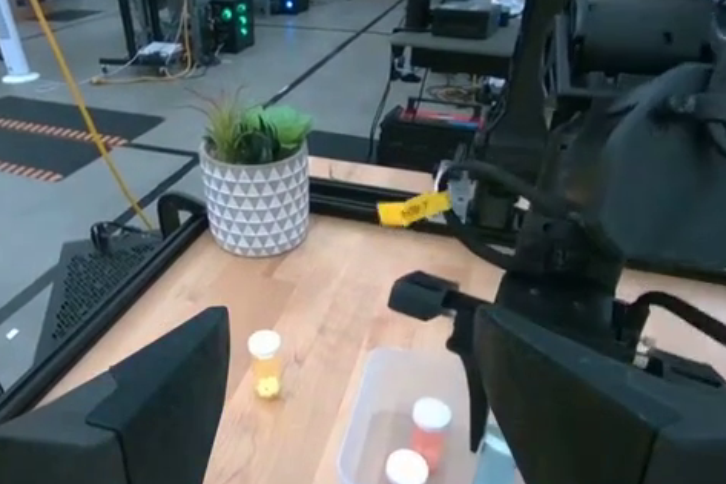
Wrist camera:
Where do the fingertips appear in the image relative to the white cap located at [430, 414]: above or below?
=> above
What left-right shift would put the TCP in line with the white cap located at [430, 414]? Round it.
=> right by 7 cm
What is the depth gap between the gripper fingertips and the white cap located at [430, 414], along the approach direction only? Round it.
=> 19 cm
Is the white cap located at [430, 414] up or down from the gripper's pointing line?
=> down
